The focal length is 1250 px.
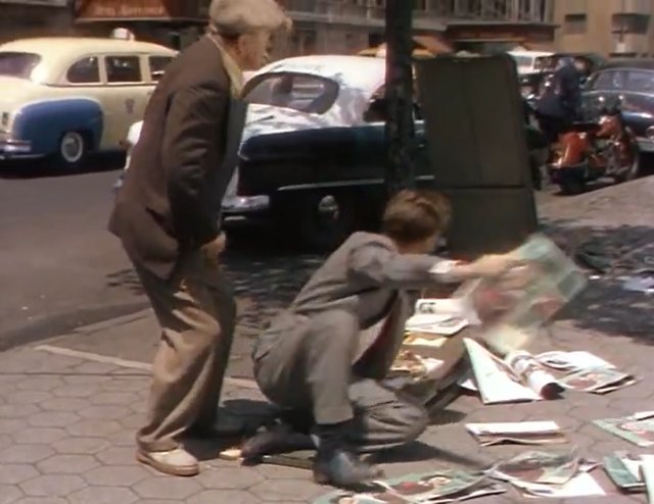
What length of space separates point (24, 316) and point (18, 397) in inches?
83.1

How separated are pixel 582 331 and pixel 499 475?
102 inches

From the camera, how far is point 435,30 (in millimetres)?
46344

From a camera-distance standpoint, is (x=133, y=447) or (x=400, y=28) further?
(x=400, y=28)

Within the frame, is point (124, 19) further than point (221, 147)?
Yes

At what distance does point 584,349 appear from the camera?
22.6 ft

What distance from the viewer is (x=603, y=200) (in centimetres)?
1336

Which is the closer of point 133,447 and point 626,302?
point 133,447

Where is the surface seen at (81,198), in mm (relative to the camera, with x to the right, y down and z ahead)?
(-2690, -587, 13719)

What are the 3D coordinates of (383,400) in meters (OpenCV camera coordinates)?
(0.23, 0.59, 5.01)

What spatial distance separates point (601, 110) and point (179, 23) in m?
13.7

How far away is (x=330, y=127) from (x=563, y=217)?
120 inches

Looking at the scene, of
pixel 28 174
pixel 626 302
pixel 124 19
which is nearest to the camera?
pixel 626 302

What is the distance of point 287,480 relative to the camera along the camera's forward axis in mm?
4879

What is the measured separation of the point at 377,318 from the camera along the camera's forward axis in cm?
489

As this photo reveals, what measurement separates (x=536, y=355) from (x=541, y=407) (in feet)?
2.77

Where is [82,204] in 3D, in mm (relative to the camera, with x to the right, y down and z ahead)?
(-2579, -501, 13211)

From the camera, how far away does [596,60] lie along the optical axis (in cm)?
2775

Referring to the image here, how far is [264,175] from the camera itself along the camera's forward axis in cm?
979

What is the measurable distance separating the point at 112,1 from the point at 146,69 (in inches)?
403

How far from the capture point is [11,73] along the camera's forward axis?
16.3 metres

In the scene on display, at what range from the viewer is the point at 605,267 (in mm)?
9281

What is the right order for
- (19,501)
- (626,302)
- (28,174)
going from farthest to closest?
(28,174), (626,302), (19,501)
